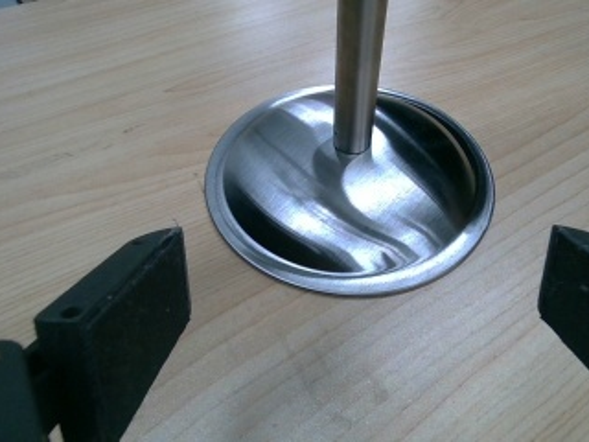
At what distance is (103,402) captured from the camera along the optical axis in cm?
6.6

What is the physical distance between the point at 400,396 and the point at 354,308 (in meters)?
0.038

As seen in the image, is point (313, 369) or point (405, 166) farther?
point (405, 166)

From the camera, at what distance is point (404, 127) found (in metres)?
0.220

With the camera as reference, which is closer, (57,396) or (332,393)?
(57,396)

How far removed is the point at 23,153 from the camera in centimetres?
23.1

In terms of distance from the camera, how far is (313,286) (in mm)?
167

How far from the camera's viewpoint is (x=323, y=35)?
0.296 m

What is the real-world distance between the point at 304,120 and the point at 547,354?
0.164 metres

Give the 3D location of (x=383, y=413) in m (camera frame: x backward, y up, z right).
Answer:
(-0.138, -0.068, 0.031)

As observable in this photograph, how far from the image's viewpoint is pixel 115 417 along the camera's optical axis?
6.9 centimetres

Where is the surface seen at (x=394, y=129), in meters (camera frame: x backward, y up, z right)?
(-0.220, 0.051, 0.056)

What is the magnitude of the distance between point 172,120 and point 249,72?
0.211 ft

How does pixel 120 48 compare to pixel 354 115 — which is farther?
pixel 120 48

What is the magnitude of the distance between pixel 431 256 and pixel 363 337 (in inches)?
1.88

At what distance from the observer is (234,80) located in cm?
26.6

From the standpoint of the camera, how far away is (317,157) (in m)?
0.209

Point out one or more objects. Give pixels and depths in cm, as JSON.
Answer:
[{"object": "pole", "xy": [358, 76], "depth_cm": 15.9}]
